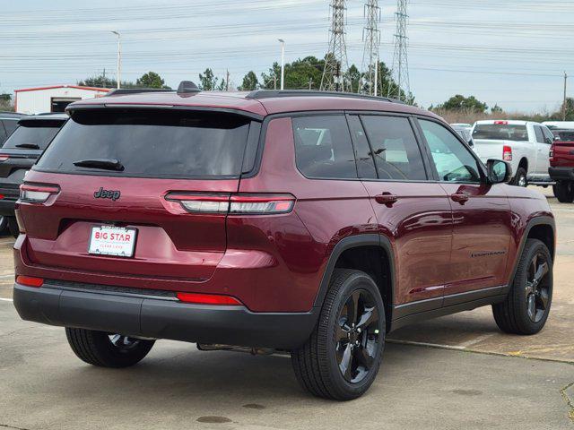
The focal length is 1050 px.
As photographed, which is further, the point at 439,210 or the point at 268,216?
the point at 439,210

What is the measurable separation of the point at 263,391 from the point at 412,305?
44.8 inches

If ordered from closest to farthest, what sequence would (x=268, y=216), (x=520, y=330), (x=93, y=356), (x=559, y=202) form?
(x=268, y=216)
(x=93, y=356)
(x=520, y=330)
(x=559, y=202)

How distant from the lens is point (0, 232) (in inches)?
635

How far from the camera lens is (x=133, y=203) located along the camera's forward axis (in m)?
5.54

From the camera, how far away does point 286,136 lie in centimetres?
575

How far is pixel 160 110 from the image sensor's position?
5.78 m

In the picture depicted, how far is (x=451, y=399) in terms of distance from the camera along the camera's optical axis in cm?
614

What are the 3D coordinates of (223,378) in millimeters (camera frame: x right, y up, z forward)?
(-403, -1044, 6691)

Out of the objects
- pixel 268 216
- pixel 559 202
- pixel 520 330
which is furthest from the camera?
pixel 559 202

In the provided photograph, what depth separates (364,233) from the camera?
6082 mm

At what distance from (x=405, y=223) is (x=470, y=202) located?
3.37ft

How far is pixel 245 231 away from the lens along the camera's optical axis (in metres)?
5.38

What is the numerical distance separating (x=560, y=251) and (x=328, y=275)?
9.48 m

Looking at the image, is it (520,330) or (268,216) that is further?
(520,330)

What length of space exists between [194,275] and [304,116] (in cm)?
120

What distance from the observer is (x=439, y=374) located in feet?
22.5

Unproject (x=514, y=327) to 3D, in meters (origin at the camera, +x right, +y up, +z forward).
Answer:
(1.77, -0.88, 8.19)

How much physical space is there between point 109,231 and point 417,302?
2175mm

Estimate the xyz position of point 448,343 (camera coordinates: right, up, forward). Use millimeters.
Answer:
(1228, -976, 7961)

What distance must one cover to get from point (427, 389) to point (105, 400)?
1933mm

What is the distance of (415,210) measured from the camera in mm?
6660

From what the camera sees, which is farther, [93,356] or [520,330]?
[520,330]
